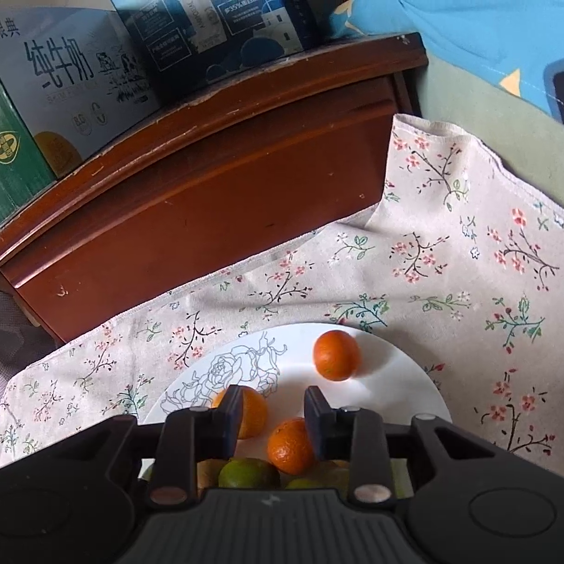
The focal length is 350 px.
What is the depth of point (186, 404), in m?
0.230
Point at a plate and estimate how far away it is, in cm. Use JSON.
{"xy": [391, 371], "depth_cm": 18.9}
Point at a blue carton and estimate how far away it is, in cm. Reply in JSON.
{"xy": [219, 28], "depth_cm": 32.8}
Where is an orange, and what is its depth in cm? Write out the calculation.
Position in the image: (336, 355)
Opposite edges: (324, 332), (347, 379)
Apparent size = sqrt((347 - 324)**2 + (379 - 332)**2) = 52 px
Physical size ~ 3.0 cm
Depth = focal length * physical size / apparent size = 350 * 3.0 / 52 = 20.2 cm
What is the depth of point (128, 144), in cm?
21.9
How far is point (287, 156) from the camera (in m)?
0.257
